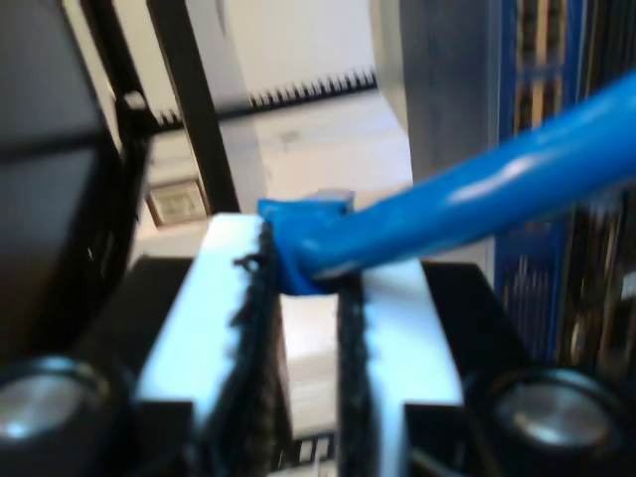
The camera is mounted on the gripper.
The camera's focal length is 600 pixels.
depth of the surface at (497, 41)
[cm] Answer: 32 cm
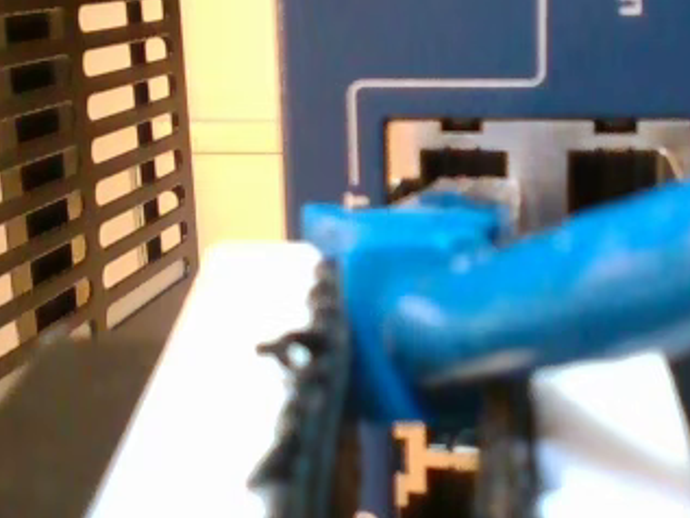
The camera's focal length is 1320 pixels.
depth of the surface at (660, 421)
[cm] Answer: 8 cm
